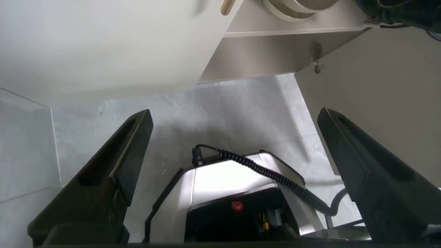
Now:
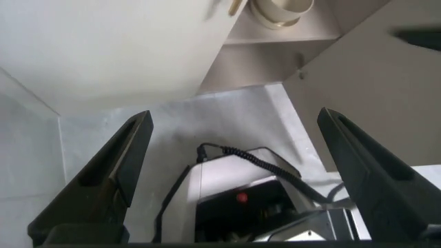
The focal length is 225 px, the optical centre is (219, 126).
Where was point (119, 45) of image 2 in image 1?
[92, 44]
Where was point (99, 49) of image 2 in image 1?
[69, 49]
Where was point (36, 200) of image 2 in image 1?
[19, 202]
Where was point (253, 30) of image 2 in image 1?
[261, 21]
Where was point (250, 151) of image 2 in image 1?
[250, 156]
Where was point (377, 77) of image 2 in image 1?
[406, 82]
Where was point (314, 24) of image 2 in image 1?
[338, 14]
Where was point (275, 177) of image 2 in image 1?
[275, 184]
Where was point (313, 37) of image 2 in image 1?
[334, 29]
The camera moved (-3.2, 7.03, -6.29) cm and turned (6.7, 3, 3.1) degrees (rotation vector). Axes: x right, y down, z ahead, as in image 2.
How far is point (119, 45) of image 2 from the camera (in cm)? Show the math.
Same point in image 1: (92, 44)
Lens distortion: small
With the camera's turn undone = (92, 44) rotated by (-6.7, -3, -3.1) degrees = (77, 78)
Disparity in x = 77 - 119 = -42 px
Pixels from centre = 77 - 219 = -142 px
Depth = (focal length × move right - pixels from centre × move ahead) / disparity = (225 × (-3.2) - (-142) × (-6.29)) / (-42) = (-720 - 893.18) / (-42) = -1613.18 / (-42) = 38.4 cm
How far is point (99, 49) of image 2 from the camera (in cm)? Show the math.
Same point in image 1: (69, 49)
Lens distortion: small
With the camera's turn undone = (69, 49) rotated by (-6.7, -3, -3.1) degrees = (53, 84)
Disparity in x = 53 - 99 = -46 px
Pixels from centre = 53 - 219 = -166 px
Depth = (focal length × move right - pixels from centre × move ahead) / disparity = (225 × (-3.2) - (-166) × (-6.29)) / (-46) = (-720 - 1044.14) / (-46) = -1764.14 / (-46) = 38.4 cm
